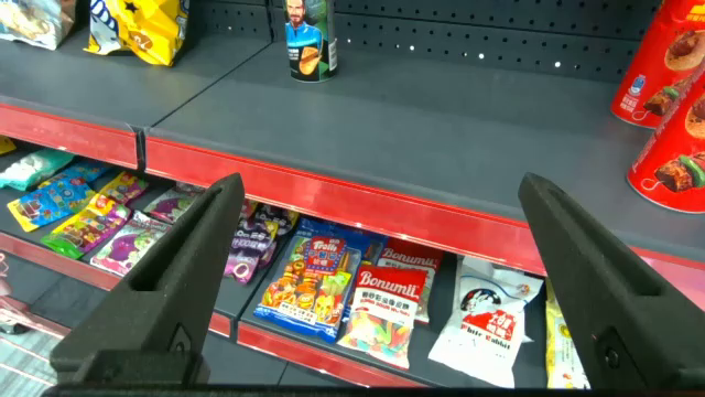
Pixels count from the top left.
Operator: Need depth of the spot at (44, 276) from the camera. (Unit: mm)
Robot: 1167 mm.
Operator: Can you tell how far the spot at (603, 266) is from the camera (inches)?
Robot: 3.3 in.
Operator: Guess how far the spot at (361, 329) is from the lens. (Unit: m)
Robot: 0.631 m.
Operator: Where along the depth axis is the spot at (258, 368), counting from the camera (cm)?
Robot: 98.0 cm.
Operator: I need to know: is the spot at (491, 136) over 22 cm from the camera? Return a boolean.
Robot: True
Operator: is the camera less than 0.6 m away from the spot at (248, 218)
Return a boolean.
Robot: False
